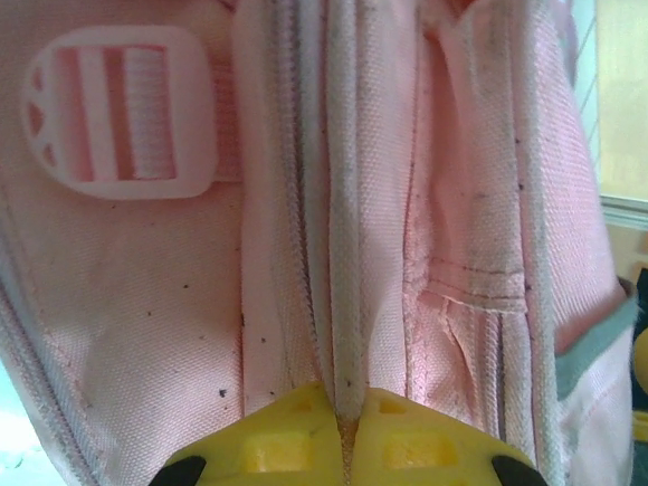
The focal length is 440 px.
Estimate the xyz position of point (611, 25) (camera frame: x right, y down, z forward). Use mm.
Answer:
(373, -282, 564)

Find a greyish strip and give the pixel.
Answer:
(589,351)

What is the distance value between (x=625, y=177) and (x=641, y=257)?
0.16 meters

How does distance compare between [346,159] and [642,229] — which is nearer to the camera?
[346,159]

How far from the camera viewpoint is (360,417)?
0.250 ft

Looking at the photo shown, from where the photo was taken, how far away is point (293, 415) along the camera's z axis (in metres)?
0.08

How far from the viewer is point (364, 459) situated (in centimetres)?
6.3

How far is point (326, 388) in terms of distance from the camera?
88mm

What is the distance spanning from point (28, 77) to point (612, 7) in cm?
66.4

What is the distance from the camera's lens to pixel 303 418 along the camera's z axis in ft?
0.25

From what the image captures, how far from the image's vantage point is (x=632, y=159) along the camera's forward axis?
0.76 meters

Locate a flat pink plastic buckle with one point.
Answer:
(115, 111)

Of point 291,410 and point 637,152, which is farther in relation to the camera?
point 637,152

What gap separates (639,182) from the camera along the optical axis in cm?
80.5

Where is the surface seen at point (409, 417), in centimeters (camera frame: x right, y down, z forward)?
(1.5, 3.0, 7.5)

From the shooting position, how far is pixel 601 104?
2.248 ft

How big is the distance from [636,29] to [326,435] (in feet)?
2.29

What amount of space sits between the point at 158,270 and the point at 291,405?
0.06 meters

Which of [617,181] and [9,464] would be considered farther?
[617,181]
